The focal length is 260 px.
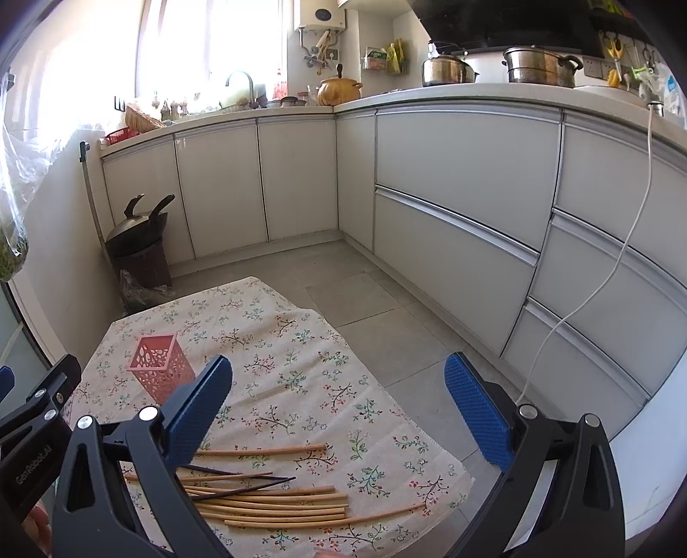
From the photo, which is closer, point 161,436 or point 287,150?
point 161,436

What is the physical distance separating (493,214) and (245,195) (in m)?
1.061

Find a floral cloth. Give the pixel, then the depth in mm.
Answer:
(275, 343), 474 mm

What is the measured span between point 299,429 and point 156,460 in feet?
1.049

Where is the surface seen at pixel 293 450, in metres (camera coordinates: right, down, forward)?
(-0.059, 0.217, 0.292)

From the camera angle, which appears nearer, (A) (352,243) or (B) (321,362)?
(B) (321,362)

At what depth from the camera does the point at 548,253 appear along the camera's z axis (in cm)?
43.0

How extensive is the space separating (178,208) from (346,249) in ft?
2.959

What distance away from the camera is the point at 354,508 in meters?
0.223

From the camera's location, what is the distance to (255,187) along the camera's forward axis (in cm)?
116.9

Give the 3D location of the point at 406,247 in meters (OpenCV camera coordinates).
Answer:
(0.246, -0.133, 0.941)

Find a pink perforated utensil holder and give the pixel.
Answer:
(160,365)

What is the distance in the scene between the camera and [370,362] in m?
0.759

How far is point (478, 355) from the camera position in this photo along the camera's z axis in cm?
74.5

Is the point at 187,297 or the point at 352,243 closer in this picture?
the point at 187,297

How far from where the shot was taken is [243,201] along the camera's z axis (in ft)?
3.865

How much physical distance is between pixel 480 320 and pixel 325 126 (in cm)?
111.0

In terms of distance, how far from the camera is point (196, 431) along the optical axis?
72 millimetres

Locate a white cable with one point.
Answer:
[607,280]

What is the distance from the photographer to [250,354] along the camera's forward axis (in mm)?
449
